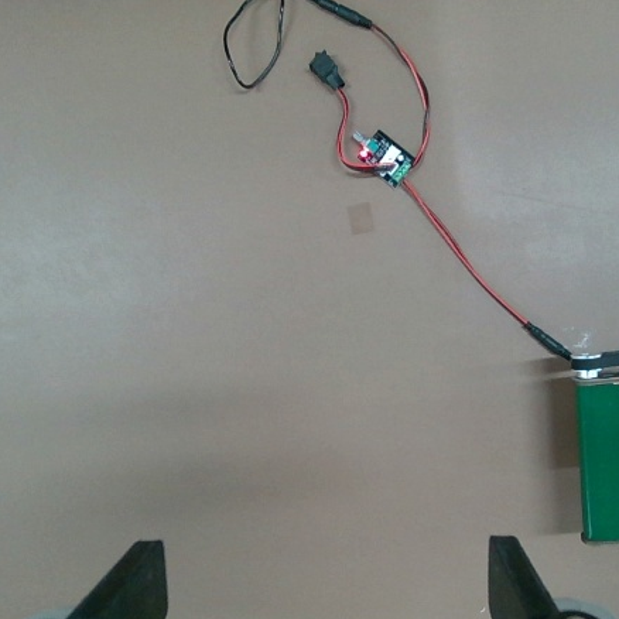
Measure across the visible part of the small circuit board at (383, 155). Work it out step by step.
Physical size: about 6.4 cm
Endpoints: (357, 133), (405, 174)
Size in the image = sqrt((405 - 357)^2 + (174 - 133)^2) = 63 px
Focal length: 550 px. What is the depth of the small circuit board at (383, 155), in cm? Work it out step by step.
Depth = focal length * physical size / size in the image = 550 * 6.4 / 63 = 55.9 cm
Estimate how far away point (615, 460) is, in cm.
50.3
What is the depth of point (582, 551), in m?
0.581
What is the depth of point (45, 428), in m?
0.584
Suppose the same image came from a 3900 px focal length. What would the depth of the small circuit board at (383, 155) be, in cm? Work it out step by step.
Depth = focal length * physical size / size in the image = 3900 * 6.4 / 63 = 396.2 cm
